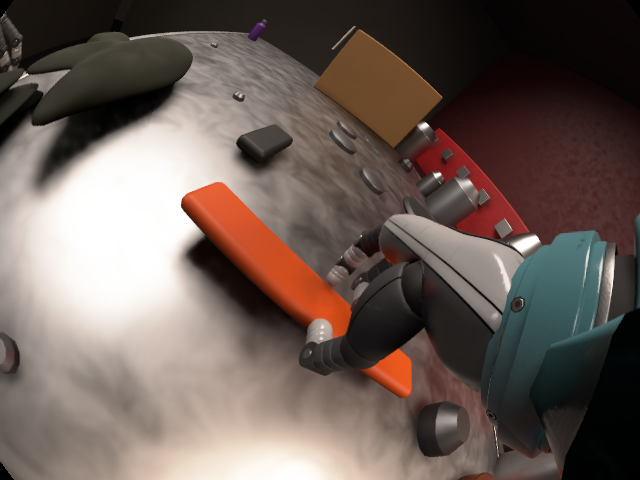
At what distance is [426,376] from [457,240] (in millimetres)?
300

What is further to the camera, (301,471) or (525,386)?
(301,471)

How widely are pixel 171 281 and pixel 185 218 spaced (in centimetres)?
6.0

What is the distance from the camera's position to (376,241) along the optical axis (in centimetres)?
14.9

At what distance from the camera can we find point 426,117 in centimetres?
255.2

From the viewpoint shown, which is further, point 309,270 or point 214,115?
point 214,115

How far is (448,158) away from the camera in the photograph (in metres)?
1.293

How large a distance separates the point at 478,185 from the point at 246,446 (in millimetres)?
1398

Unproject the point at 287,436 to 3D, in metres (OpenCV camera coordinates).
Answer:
(-0.024, 0.144, 0.128)

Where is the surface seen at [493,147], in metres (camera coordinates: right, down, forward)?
(1.621, -0.864, 1.652)

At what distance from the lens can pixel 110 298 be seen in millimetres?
105

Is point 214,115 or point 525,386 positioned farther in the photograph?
point 214,115

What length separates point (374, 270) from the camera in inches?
6.14

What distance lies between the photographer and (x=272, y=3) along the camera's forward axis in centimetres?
152.6

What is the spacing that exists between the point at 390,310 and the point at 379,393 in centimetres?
18.8

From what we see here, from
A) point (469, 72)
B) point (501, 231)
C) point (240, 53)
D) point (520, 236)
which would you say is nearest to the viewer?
point (520, 236)

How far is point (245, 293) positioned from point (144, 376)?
10.4cm

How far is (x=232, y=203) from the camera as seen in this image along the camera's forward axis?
17.1 cm

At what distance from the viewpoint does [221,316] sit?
15.6 cm

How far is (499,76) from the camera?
172.7cm

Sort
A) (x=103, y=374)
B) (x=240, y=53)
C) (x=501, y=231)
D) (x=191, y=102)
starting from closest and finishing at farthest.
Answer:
(x=103, y=374) < (x=191, y=102) < (x=240, y=53) < (x=501, y=231)

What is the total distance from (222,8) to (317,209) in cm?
292.3

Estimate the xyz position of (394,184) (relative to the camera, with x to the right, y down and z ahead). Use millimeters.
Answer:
(242, -180, 722)
